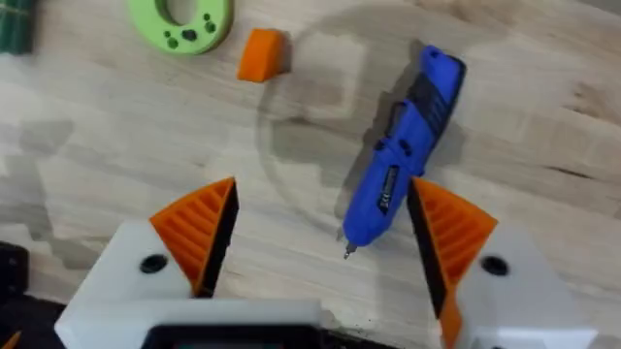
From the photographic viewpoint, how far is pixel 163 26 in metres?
0.316

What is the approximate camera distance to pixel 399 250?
1.331 ft

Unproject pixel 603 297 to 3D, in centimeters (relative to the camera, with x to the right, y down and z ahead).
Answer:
(33.8, 15.1, 41.7)

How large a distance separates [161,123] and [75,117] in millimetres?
90

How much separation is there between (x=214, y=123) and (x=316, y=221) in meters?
0.152

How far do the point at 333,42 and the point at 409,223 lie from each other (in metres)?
0.209

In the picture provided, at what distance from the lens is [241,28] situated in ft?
1.095

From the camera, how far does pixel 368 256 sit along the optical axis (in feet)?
1.346

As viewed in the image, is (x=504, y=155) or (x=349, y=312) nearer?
(x=504, y=155)

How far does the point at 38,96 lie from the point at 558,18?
508 millimetres

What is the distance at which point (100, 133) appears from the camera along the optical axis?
1.220 feet

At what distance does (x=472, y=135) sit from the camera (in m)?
0.359

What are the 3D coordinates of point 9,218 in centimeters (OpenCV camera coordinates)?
(-35.3, 5.8, 41.0)

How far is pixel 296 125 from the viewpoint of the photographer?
36.2 centimetres

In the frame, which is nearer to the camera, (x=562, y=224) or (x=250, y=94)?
(x=250, y=94)

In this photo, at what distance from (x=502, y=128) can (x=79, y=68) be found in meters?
0.425

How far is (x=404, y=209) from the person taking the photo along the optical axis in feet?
1.276

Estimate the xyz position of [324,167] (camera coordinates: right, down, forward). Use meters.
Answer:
(0.010, -0.002, 0.375)

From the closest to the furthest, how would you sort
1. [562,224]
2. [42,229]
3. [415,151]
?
[415,151], [562,224], [42,229]

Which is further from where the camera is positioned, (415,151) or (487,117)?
(487,117)

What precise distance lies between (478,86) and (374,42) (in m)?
0.111

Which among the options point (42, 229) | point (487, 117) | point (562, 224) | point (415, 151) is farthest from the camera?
point (42, 229)

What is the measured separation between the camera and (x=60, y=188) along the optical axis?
0.394 metres
